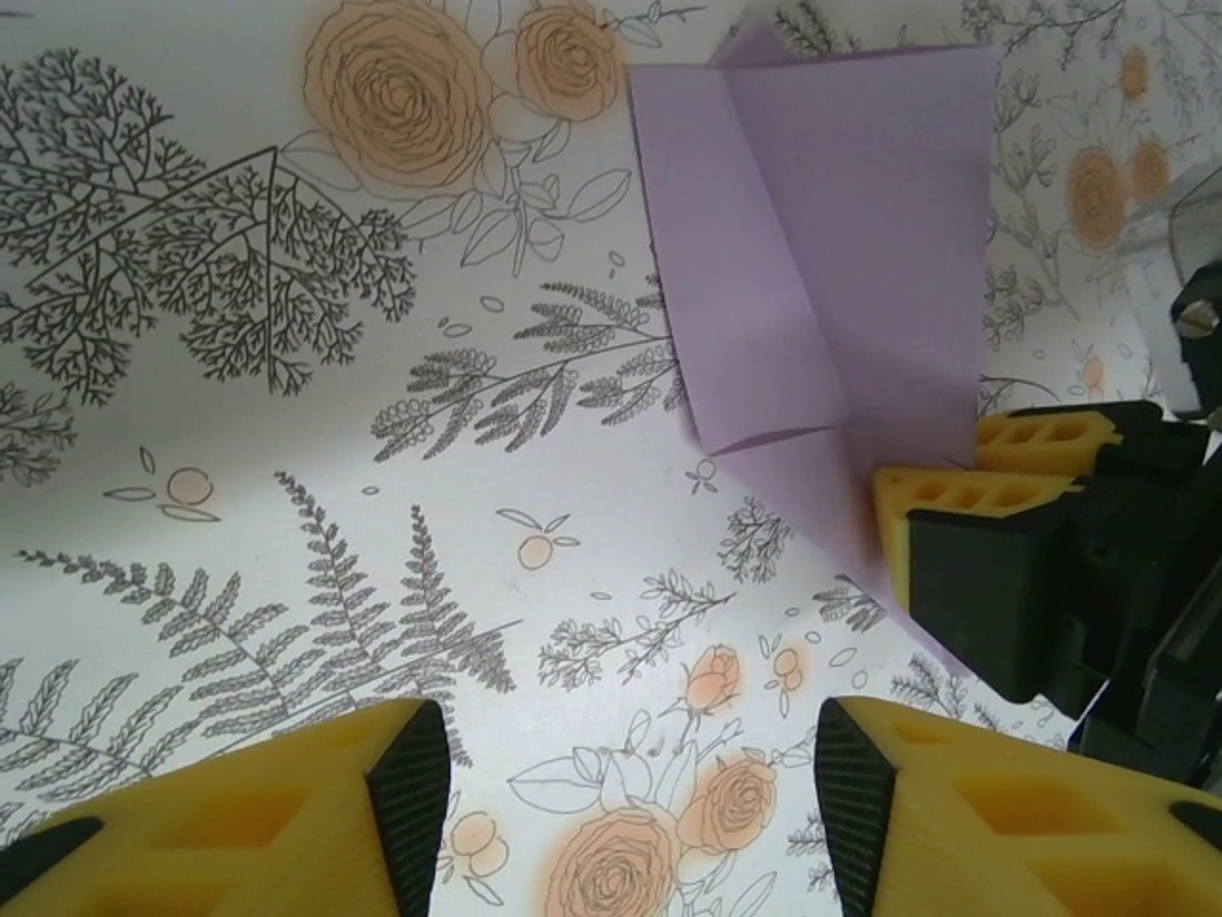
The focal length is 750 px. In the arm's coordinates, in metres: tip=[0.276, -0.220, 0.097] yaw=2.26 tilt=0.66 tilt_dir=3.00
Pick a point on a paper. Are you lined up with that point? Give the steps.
Paper: at (816, 190)
Going straight down, the gripper lands at: (443, 608)
Gap right in the picture ≈ 0.102 m
Gap up in the picture ≈ 0.105 m
Picture right, in the arm's axes = (cos(yaw), sin(yaw)) = (cos(2.26), sin(2.26)) = (-0.636, 0.772)
Picture up, in the arm's axes = (-sin(yaw), cos(yaw)) = (-0.772, -0.636)
Move = gap right × picture right + gap up × picture up = 0.102 × (-0.636, 0.772) + 0.105 × (-0.772, -0.636) = (-0.146, 0.012) m
New position = tip + move = (0.276, -0.220) + (-0.146, 0.012) = (0.130, -0.208) m
Length of the move = √((-0.146)² + 0.012²) = 0.146 m
Lined up (within 0.02 m)? 0.146 ≥ 0.02, so no
